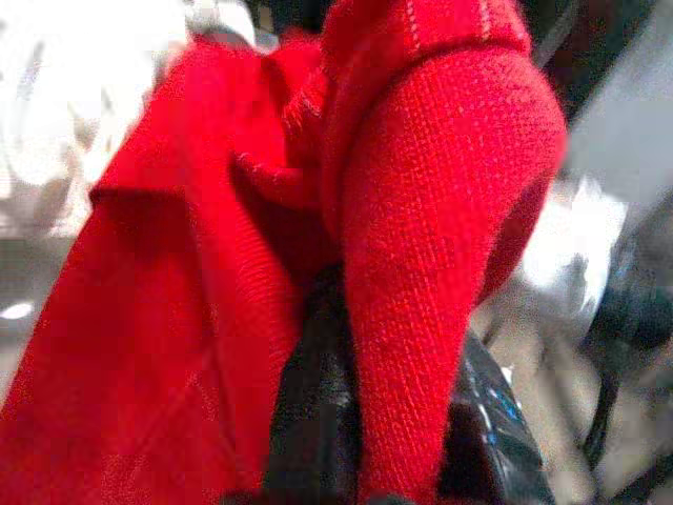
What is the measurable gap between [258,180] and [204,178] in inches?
0.71

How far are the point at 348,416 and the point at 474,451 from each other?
18 mm

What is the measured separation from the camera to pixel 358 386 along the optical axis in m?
0.060

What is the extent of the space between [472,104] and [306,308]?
0.045 metres

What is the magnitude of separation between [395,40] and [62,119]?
447 millimetres

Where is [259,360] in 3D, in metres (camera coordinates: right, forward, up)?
(-0.018, 0.091, -0.023)

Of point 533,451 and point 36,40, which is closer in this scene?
point 533,451

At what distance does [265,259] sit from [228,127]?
41mm

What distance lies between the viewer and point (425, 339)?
0.054 meters

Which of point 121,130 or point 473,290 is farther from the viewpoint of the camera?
point 121,130

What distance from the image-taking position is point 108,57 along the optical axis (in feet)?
1.336

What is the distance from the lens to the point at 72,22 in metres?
0.405

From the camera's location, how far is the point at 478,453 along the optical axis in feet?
0.187

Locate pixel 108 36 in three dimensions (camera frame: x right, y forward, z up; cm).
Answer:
(-23.0, 41.7, 21.6)

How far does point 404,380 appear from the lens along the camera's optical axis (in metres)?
0.055

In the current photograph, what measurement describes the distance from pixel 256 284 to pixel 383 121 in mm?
49

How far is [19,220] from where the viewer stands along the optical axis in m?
0.407

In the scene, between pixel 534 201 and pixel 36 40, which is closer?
pixel 534 201

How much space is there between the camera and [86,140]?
0.412 metres

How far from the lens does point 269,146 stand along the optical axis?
9.6cm

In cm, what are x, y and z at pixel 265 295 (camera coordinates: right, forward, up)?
(-1.6, 9.2, -0.9)
